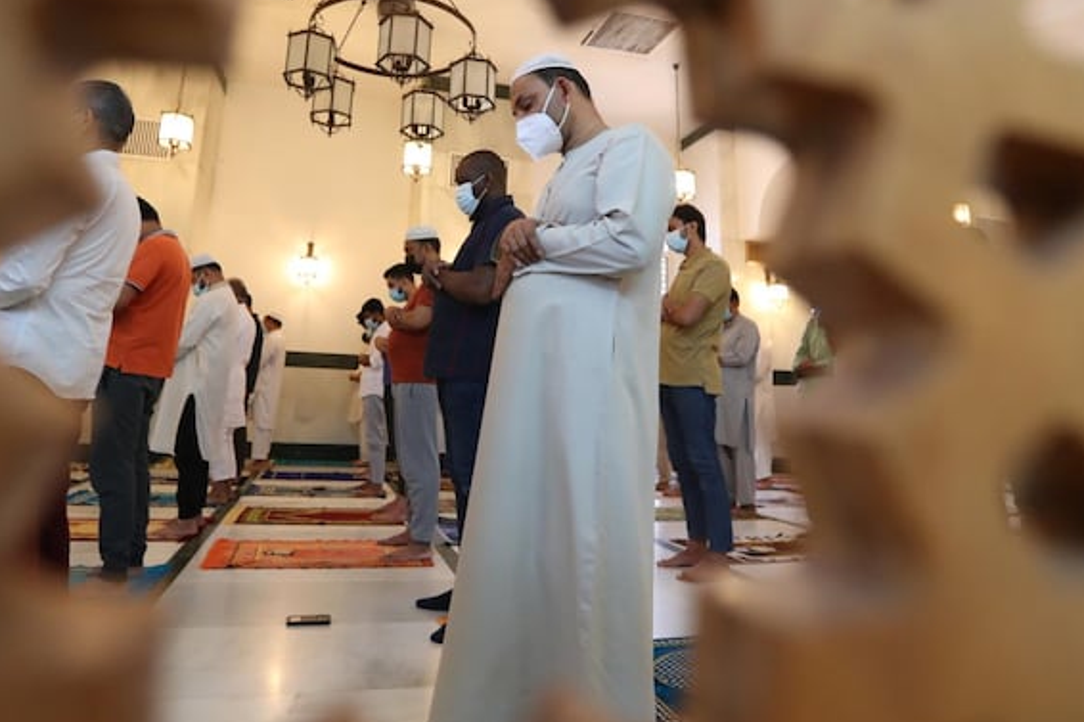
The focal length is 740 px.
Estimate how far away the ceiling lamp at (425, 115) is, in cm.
418.0
